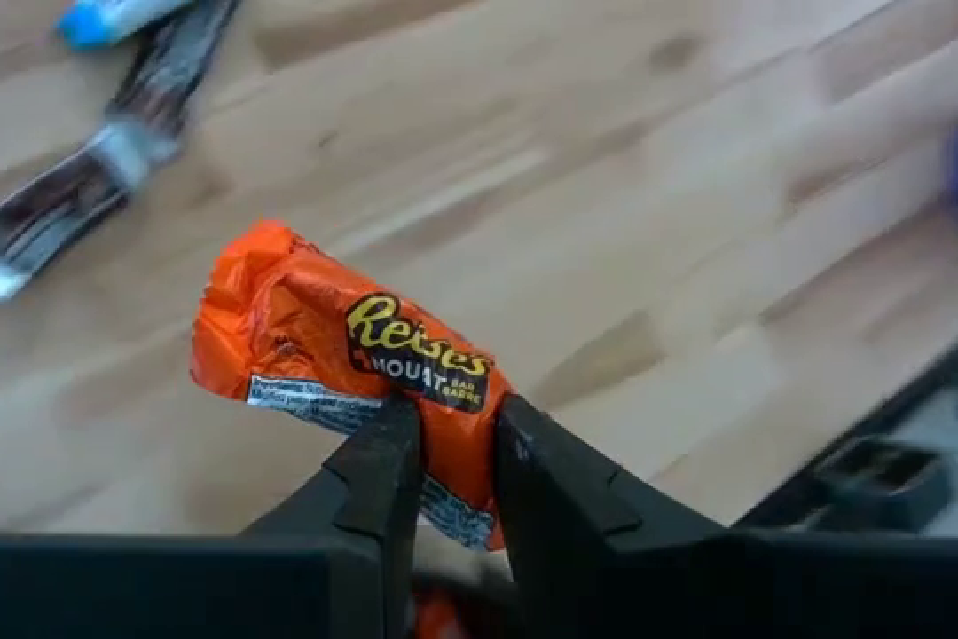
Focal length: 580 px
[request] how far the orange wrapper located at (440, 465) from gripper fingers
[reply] 14 mm.
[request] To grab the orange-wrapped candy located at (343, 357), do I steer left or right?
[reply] Left.
